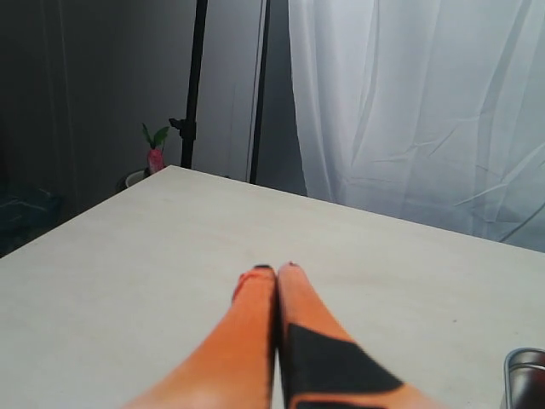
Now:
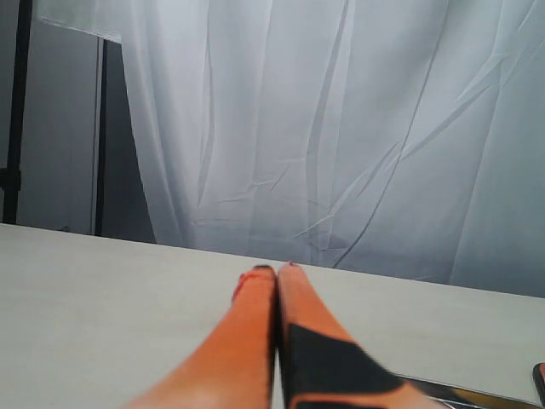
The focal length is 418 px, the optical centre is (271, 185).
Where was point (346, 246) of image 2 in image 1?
[518, 221]
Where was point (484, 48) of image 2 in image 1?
out of view
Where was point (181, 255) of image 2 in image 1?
[335, 211]
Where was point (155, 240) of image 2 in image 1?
[306, 193]
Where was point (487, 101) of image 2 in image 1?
out of view
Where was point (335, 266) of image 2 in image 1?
[502, 240]
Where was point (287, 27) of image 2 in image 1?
out of view
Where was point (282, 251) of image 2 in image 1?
[439, 218]
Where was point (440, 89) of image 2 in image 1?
out of view
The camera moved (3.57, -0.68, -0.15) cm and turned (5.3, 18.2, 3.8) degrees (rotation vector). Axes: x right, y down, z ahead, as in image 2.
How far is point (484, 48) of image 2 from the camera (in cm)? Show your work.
Match in image 1: out of view, so can't triangulate
Depth by eye ≈ 71.6 cm
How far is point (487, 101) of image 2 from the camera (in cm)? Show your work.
Match in image 1: out of view, so can't triangulate
Depth by eye ≈ 73.8 cm
